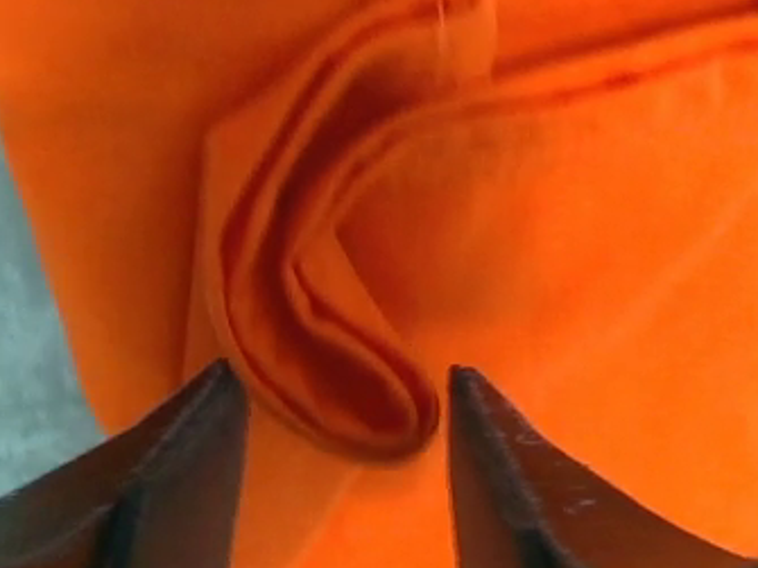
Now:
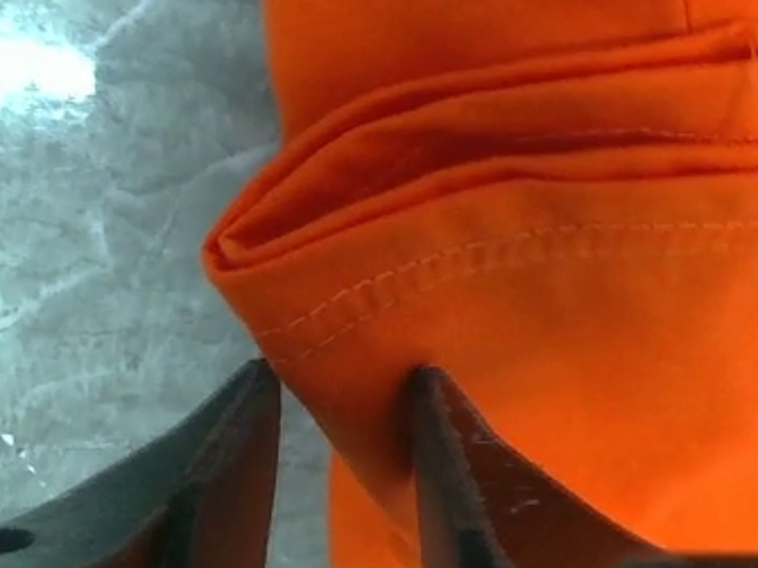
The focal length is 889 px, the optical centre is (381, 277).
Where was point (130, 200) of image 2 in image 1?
out of view
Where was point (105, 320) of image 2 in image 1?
out of view
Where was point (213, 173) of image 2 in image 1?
out of view
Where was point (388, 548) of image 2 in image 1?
hidden
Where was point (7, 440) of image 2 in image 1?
out of view
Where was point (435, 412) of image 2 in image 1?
on the gripper
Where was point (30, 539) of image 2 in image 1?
on the gripper
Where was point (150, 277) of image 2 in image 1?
out of view
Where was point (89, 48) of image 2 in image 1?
out of view
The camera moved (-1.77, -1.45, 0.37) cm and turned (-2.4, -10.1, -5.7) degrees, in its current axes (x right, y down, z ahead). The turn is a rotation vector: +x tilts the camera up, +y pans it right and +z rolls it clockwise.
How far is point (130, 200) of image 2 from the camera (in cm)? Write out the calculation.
Same point in image 1: out of view, so can't triangulate
Depth ≈ 15.4 cm
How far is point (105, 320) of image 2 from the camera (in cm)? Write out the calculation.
Same point in image 1: out of view, so can't triangulate
Depth ≈ 16.6 cm
